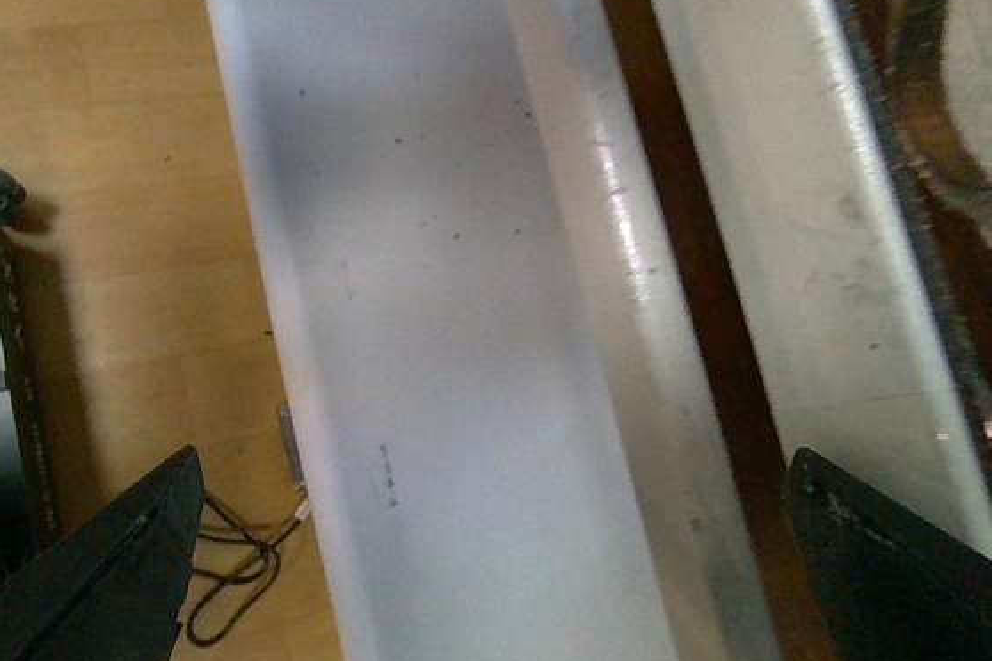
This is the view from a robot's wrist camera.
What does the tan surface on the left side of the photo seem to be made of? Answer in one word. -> Wood
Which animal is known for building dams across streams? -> Beavers are known for building dams across streams.
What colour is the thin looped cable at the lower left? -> The thin looped cable is black.
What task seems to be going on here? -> The gripper seems to be positioned over a long, pale, tray-like object, but the exact task isn't clear from this photo.
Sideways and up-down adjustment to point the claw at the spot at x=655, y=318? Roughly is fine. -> 3 cm to the right, then 1 cm up
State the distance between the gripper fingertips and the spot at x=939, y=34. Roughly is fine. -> roughly 8 cm
